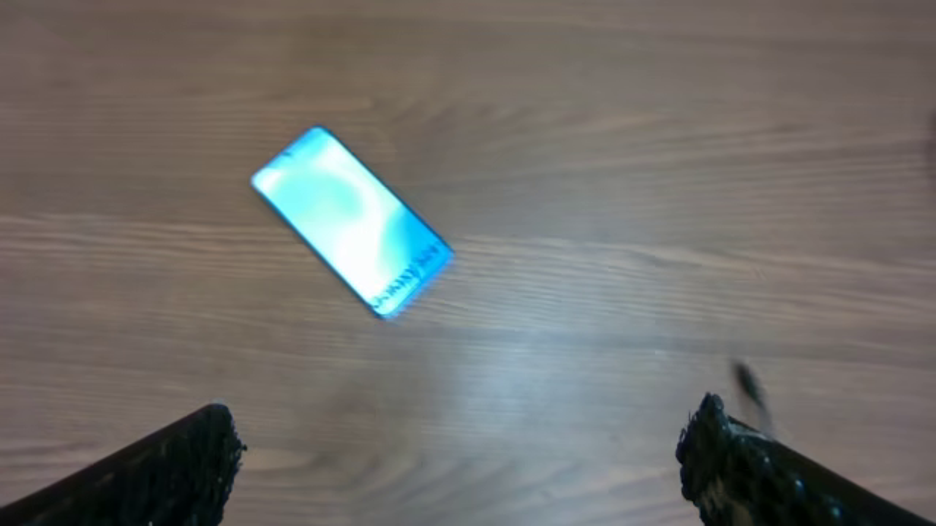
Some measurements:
Edge to edge, how wide is the phone? Answer in cm. 7.2cm
I'm curious how long the phone is. Answer in cm. 16.0cm
Camera-to-phone range? Answer in cm. 36.3cm
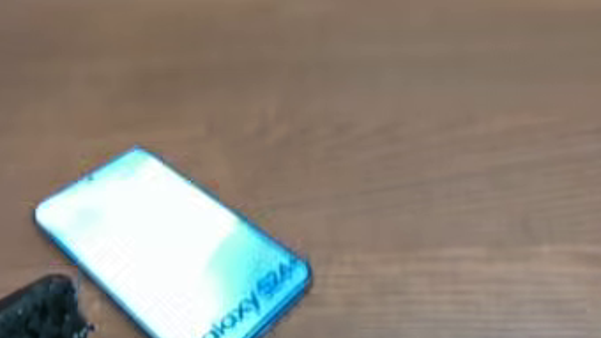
Camera-to-phone range? Answer in cm. 29.0cm
